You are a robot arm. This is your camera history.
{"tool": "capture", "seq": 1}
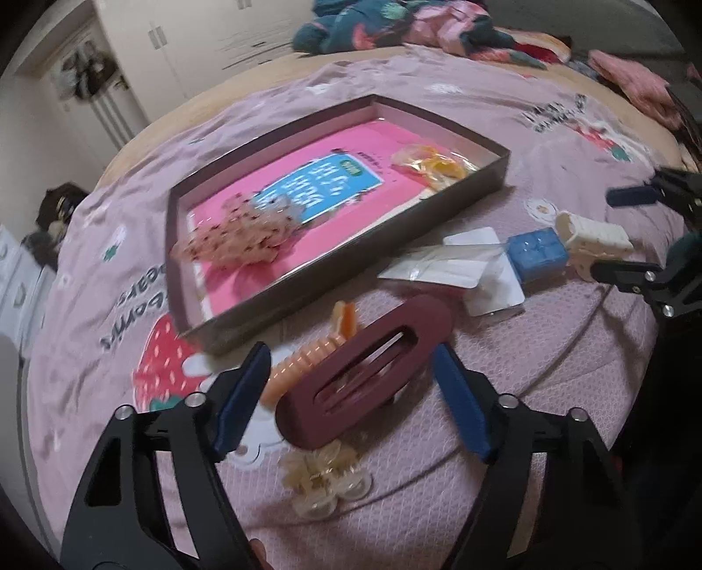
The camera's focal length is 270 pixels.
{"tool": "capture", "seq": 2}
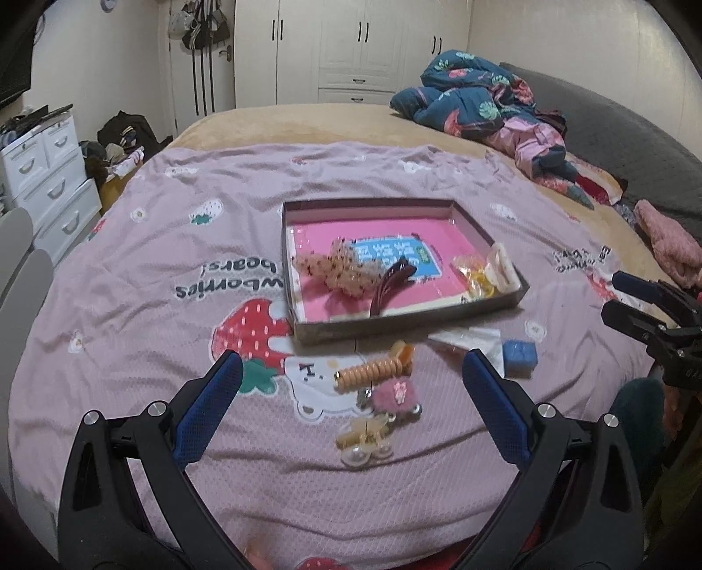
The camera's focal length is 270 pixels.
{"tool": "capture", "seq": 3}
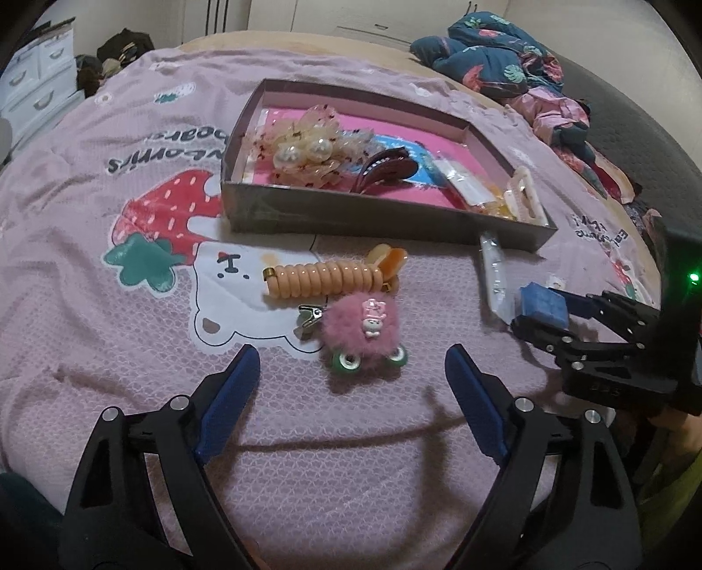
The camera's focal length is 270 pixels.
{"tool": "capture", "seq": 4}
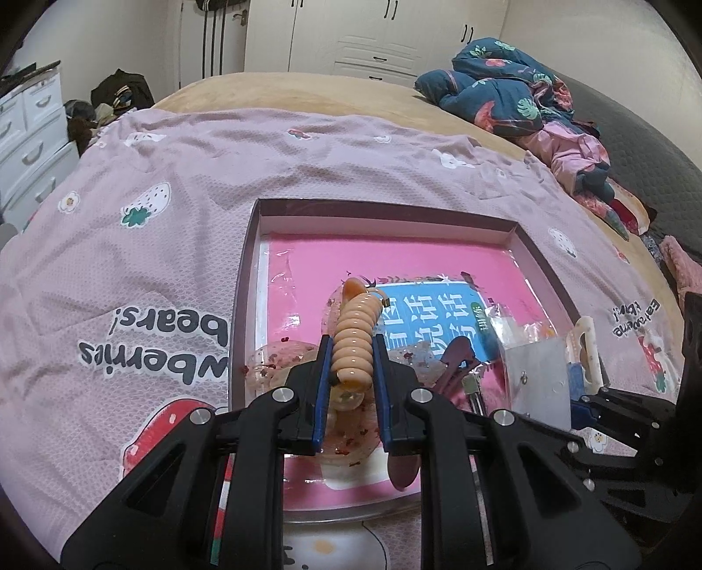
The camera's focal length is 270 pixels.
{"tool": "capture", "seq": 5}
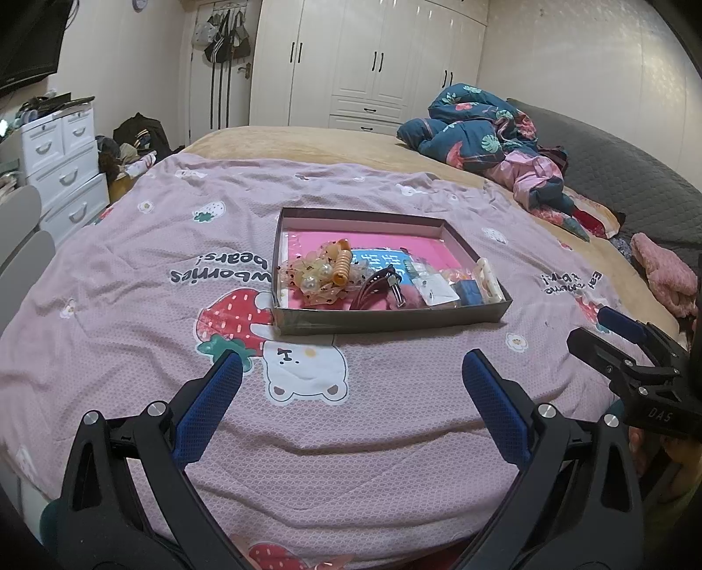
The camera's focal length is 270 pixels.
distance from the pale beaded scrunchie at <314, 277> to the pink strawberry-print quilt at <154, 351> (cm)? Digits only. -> 19.1
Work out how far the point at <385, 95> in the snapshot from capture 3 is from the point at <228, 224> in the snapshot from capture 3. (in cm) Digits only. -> 27.5
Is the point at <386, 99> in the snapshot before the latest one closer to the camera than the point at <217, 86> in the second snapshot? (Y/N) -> Y
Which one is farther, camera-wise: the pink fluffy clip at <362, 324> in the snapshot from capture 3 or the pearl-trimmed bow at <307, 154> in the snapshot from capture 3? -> pearl-trimmed bow
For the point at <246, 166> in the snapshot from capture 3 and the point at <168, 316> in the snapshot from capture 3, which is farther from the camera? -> point at <246, 166> in the snapshot from capture 3
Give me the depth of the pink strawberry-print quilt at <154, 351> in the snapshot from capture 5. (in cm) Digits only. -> 20.7
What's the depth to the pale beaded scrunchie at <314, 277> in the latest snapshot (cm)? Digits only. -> 29.5
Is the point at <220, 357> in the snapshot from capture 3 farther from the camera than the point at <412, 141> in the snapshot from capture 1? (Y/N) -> N
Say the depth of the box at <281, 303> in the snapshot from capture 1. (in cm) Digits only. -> 16.6
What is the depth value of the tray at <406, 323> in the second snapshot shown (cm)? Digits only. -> 27.0
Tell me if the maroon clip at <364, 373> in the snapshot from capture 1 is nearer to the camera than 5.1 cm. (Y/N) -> N
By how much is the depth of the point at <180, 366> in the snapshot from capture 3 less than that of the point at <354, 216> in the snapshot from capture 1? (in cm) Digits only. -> 12.2
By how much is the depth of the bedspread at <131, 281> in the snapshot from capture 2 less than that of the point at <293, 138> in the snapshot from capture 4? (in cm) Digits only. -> 7.9
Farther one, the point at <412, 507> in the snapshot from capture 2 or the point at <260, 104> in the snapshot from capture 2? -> point at <260, 104> in the snapshot from capture 2
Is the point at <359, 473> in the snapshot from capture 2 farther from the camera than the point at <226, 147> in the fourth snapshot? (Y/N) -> N
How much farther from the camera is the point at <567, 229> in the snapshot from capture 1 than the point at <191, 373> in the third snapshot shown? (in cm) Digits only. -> 3.6
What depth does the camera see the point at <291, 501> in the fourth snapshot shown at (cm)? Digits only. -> 10.9
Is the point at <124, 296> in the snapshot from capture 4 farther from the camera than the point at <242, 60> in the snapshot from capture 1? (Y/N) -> N
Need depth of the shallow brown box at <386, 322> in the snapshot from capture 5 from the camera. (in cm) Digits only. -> 28.2
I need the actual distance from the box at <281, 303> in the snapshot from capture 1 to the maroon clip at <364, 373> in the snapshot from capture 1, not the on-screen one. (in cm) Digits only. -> 7.4
